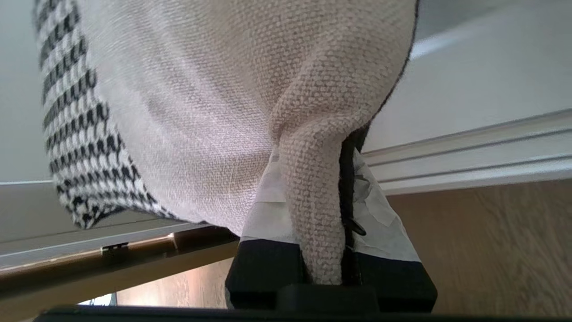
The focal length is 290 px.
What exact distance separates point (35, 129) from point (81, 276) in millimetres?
328

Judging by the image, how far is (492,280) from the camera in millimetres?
529

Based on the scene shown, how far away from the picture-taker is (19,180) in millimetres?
438

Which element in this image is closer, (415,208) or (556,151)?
(556,151)

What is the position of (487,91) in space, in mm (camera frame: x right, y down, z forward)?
(346, -121, 493)

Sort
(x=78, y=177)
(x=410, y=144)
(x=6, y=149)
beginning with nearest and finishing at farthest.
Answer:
(x=78, y=177) → (x=6, y=149) → (x=410, y=144)

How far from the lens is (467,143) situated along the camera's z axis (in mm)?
516

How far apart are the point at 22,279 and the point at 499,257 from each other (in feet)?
2.965

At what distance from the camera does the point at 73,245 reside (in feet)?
1.582

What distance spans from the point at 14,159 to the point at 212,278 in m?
1.117

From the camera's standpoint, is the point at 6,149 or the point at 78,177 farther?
the point at 6,149

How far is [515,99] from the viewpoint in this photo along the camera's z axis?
46.8cm

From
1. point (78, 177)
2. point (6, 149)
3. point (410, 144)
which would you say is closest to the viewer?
point (78, 177)

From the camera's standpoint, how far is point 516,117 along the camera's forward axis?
1.535ft

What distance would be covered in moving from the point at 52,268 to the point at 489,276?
2.857 ft

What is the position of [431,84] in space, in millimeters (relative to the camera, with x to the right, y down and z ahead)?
(278, -148, 555)

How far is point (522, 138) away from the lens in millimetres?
464

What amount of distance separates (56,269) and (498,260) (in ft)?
2.889

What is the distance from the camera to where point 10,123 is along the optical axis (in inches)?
17.31

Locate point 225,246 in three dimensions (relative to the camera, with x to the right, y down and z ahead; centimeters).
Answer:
(-18.6, 25.0, 84.7)

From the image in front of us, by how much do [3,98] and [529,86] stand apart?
32.48 inches

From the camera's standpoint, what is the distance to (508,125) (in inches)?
18.72

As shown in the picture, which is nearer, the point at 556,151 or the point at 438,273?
the point at 556,151
